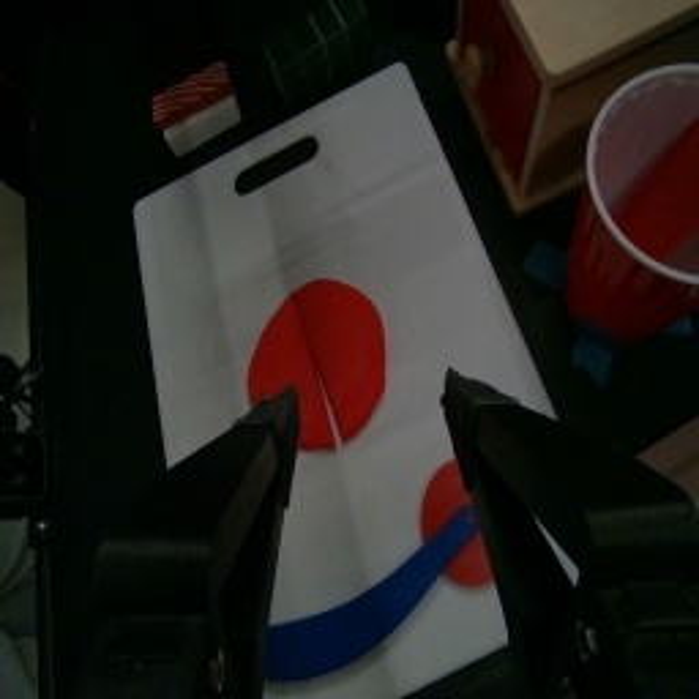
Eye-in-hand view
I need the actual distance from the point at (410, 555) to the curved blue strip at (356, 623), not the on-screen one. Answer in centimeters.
5.0
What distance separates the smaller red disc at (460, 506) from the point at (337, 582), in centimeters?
9.4
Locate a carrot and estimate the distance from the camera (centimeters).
no carrot visible
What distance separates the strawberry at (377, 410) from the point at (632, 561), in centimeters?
can't see any strawberry
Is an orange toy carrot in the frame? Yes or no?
no
